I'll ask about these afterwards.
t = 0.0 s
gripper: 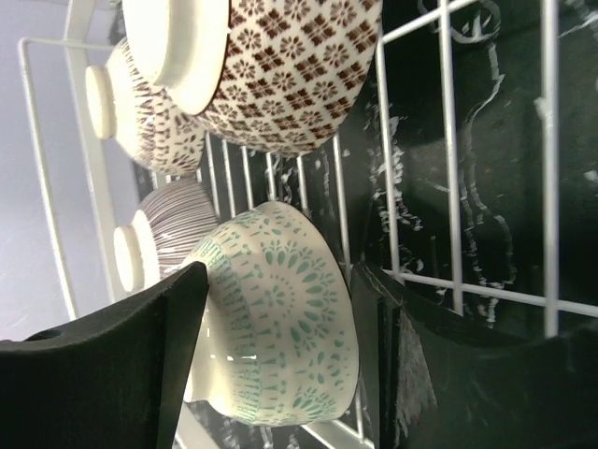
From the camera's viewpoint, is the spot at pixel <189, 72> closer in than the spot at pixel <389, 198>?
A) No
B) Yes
B) Yes
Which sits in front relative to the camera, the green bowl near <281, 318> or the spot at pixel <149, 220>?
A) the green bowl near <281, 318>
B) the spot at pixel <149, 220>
A) the green bowl near <281, 318>
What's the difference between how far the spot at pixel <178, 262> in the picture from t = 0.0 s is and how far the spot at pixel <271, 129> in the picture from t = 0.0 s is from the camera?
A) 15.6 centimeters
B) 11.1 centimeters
B) 11.1 centimeters
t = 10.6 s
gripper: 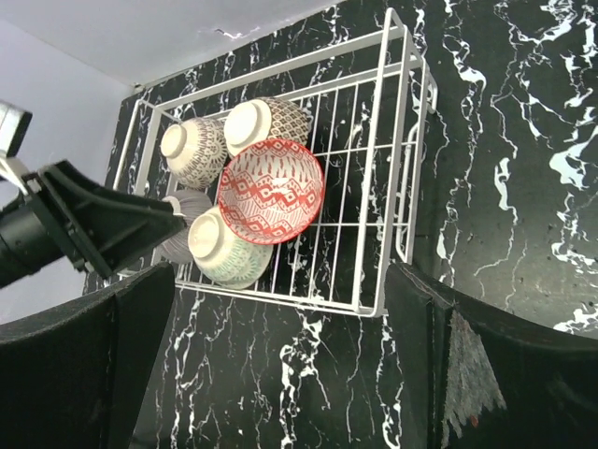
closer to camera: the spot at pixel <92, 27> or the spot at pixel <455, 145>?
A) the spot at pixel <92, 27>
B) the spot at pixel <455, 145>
B) the spot at pixel <455, 145>
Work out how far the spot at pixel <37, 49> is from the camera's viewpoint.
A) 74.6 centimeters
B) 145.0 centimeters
A) 74.6 centimeters
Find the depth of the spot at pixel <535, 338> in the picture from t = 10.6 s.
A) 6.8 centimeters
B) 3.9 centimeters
A) 6.8 centimeters
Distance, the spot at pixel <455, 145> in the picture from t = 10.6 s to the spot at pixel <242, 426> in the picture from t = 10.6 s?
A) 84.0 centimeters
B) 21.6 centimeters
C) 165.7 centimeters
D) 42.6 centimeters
D) 42.6 centimeters
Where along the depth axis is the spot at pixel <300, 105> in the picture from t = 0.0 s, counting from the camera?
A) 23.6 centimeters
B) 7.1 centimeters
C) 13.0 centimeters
C) 13.0 centimeters
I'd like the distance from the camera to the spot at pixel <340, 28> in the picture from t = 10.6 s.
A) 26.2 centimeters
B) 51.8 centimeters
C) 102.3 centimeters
B) 51.8 centimeters
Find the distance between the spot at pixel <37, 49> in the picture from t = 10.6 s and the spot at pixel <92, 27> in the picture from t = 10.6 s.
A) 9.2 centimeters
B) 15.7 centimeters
B) 15.7 centimeters
